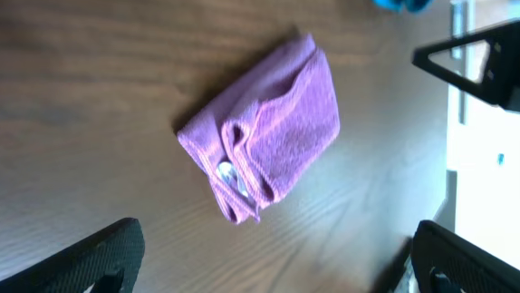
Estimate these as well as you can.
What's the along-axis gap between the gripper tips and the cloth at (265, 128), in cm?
Approx. 13.2 centimeters.
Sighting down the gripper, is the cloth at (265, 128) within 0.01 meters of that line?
No.
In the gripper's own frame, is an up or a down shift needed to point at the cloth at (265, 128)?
Down.
